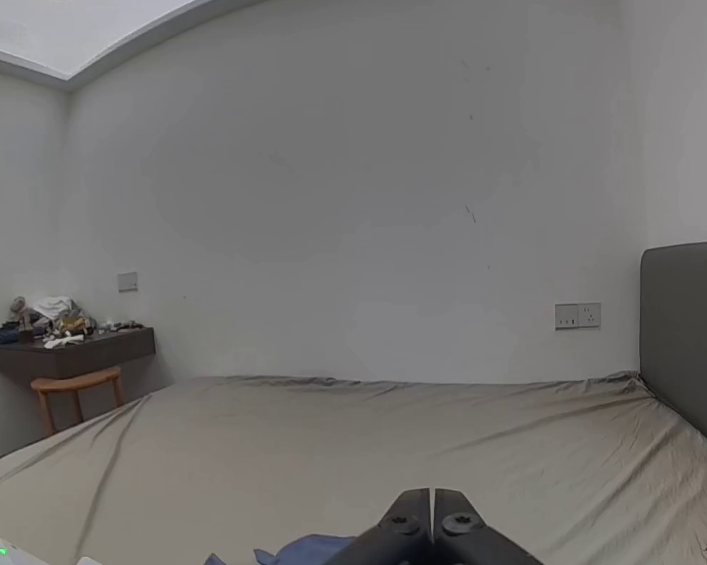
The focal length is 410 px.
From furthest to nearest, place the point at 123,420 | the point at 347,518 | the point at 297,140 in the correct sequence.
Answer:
the point at 297,140
the point at 123,420
the point at 347,518

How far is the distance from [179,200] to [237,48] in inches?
31.37

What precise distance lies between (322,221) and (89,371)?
4.106ft

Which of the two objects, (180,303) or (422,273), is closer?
(422,273)

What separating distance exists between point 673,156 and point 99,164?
2.846 metres

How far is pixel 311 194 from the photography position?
1674mm

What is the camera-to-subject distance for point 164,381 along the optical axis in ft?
6.601

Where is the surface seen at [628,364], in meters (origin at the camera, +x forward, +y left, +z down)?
(1.264, -1.027, 0.302)

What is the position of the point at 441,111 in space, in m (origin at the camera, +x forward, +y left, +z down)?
(1.486, -0.319, -0.680)

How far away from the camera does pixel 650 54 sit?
3.331 ft

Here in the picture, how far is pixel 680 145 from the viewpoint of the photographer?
0.916 meters

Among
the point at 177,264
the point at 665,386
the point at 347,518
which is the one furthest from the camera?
the point at 177,264

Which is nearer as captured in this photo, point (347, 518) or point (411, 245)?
point (347, 518)

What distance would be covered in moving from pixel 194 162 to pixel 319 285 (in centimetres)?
91.0

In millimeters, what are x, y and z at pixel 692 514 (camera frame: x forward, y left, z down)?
(449, -572, 405)

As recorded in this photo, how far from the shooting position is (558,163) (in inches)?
52.82

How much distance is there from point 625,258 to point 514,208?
0.467m

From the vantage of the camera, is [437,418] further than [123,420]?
No

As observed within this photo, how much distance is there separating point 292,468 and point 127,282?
1.675 meters

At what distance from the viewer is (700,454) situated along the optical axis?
2.051 feet

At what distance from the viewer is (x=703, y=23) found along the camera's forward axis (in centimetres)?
64.5

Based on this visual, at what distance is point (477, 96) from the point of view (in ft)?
4.715

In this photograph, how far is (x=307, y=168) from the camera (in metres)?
1.678
